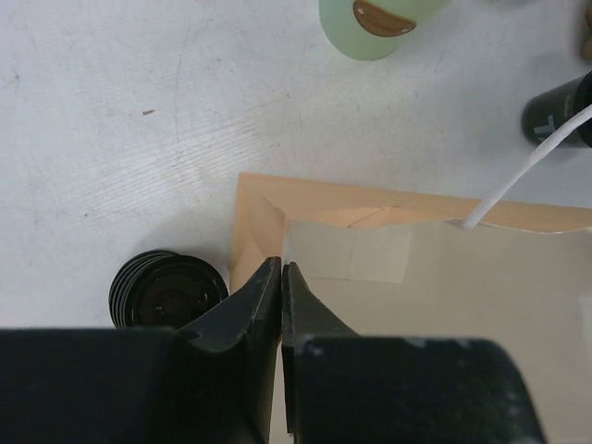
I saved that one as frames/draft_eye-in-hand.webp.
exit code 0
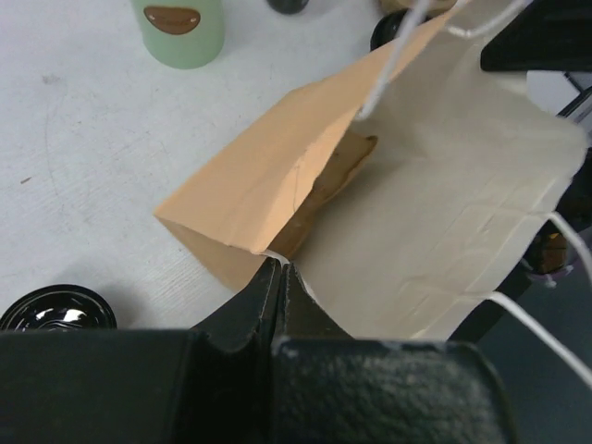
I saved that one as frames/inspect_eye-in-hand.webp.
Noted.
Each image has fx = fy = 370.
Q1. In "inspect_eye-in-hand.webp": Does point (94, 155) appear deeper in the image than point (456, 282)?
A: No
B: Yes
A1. B: Yes

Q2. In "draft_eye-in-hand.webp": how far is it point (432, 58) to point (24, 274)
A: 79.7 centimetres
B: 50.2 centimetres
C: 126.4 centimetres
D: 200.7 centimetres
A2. B: 50.2 centimetres

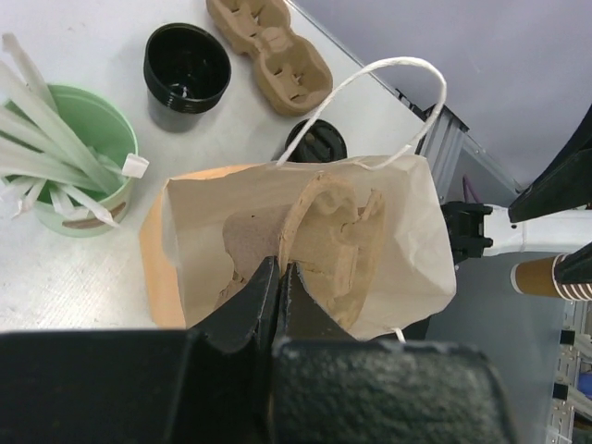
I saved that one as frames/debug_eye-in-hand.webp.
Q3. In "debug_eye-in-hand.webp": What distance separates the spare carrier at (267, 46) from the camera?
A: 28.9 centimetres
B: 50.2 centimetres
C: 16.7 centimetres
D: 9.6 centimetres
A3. B: 50.2 centimetres

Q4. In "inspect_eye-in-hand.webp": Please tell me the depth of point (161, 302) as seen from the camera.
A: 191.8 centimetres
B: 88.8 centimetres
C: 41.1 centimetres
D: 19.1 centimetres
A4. C: 41.1 centimetres

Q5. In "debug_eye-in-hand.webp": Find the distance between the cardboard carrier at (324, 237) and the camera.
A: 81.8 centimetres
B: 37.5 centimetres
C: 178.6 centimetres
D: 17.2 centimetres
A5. D: 17.2 centimetres

